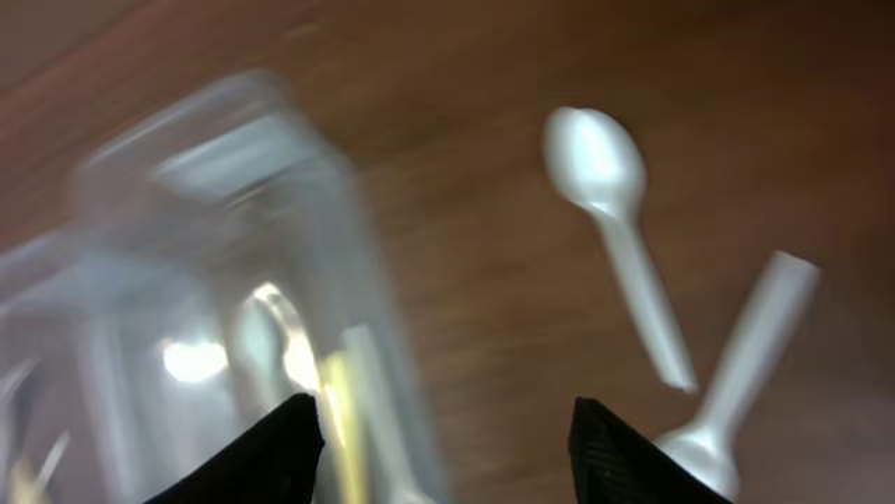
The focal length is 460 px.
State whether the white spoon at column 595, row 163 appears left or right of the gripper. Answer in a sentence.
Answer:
To bring the tool in line with the white spoon at column 595, row 163, nudge it right.
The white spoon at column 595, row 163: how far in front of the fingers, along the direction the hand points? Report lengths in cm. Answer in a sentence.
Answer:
Looking down the gripper's axis, the fingertips are behind the white spoon at column 595, row 163 by 19.5 cm.
